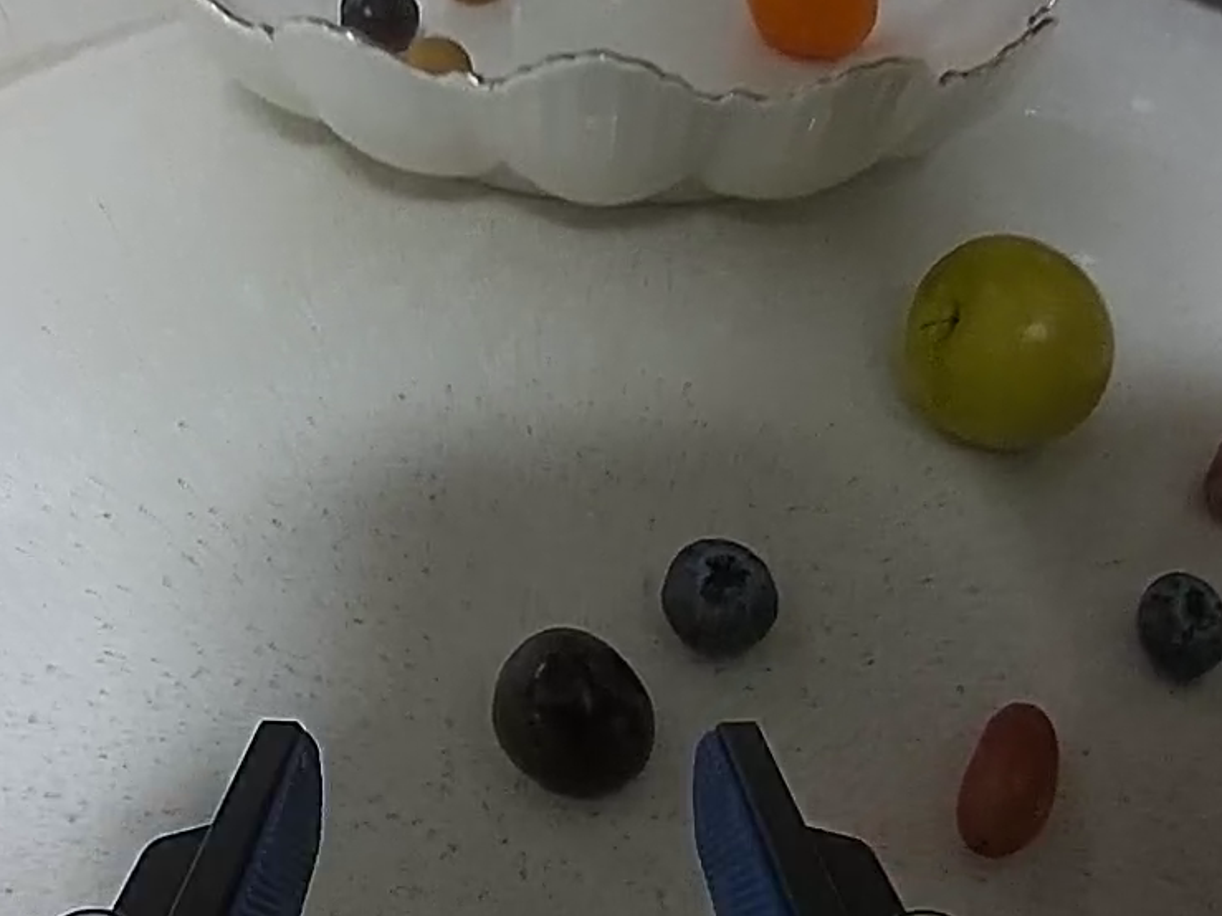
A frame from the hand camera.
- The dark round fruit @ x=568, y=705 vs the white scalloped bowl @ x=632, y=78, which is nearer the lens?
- The dark round fruit.
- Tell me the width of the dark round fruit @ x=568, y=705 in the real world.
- 3.0 centimeters.
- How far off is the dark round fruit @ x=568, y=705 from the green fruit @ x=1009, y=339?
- 11.9 centimeters.
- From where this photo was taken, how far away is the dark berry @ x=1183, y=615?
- 17.5 centimeters.
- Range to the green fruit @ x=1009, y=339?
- 19.2 centimeters.
